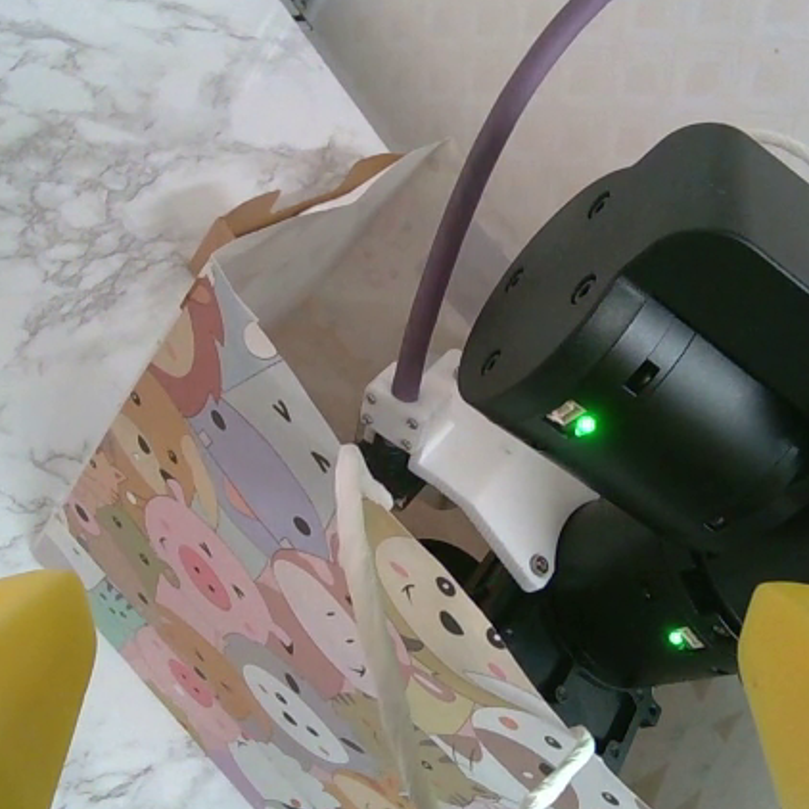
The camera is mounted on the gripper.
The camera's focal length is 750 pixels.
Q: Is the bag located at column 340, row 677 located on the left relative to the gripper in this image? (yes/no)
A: yes
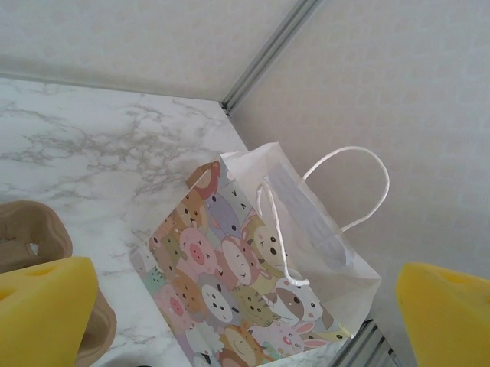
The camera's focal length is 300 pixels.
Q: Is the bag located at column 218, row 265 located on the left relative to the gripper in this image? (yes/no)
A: yes
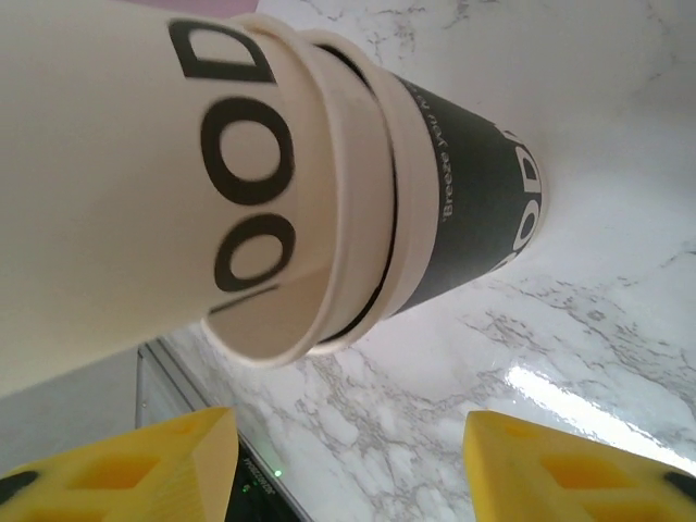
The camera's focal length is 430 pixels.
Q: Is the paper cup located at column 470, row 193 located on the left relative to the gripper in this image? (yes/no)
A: no
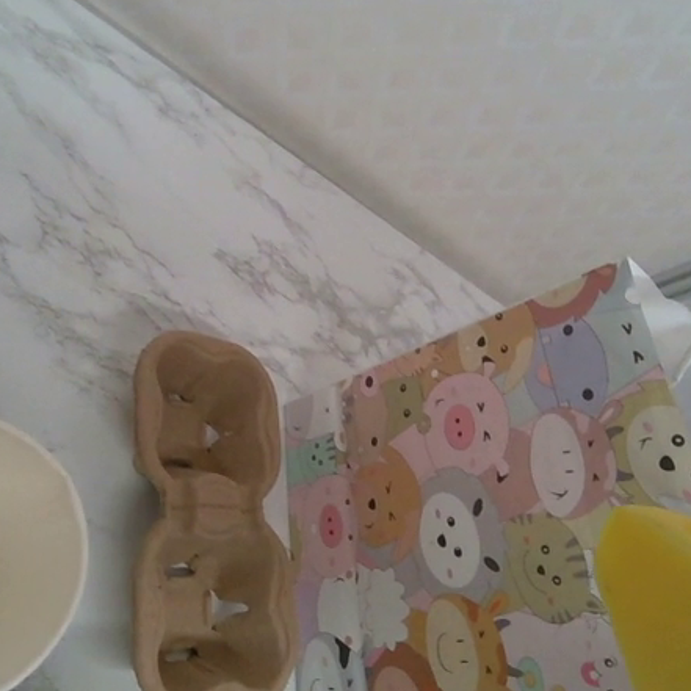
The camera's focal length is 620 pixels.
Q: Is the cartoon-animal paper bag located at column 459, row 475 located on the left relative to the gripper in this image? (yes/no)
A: no
